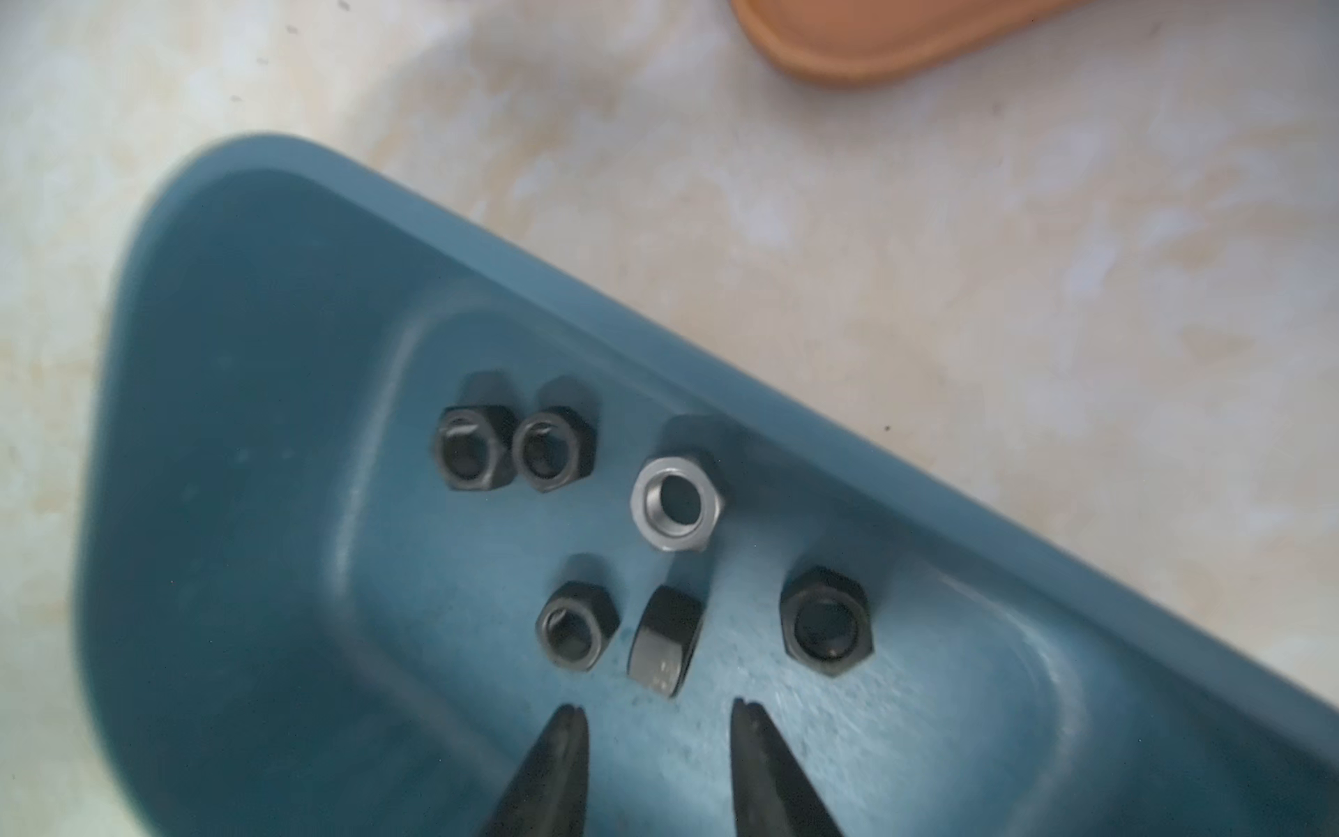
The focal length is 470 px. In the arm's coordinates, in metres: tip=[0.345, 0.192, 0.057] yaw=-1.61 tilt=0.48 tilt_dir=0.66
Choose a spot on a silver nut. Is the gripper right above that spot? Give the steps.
Silver nut: at (676, 495)
Going straight down, the gripper lands at: (697, 644)
Error right in the image: about -0.009 m
Error up in the image: about 0.034 m
Image right, in the arm's axes = (cos(yaw), sin(yaw)) = (cos(-1.61), sin(-1.61)) = (-0.039, -0.999)
Image up, in the arm's axes = (-sin(yaw), cos(yaw)) = (0.999, -0.039)
Move = error right * image right + error up * image up = -0.009 * (-0.039, -0.999) + 0.034 * (0.999, -0.039) = (0.034, 0.008) m
New position = tip + move = (0.345, 0.192) + (0.034, 0.008) = (0.379, 0.200) m
Distance to move = sqrt(0.034^2 + 0.008^2) = 0.035 m
Lined up (within 0.02 m)? 0.035 >= 0.02, so no
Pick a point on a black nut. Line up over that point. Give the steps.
Black nut: at (825, 605)
Going straight down, the gripper lands at: (697, 644)
Error right in the image: about 0.031 m
Error up in the image: about 0.011 m
Image right, in the arm's axes = (cos(yaw), sin(yaw)) = (cos(-1.61), sin(-1.61)) = (-0.039, -0.999)
Image up, in the arm's axes = (-sin(yaw), cos(yaw)) = (0.999, -0.039)
Move = error right * image right + error up * image up = 0.031 * (-0.039, -0.999) + 0.011 * (0.999, -0.039) = (0.010, -0.031) m
New position = tip + move = (0.345, 0.192) + (0.010, -0.031) = (0.355, 0.161) m
Distance to move = sqrt(0.010^2 + (-0.031)^2) = 0.033 m
Already lined up (within 0.02 m)? 0.033 >= 0.02, so no
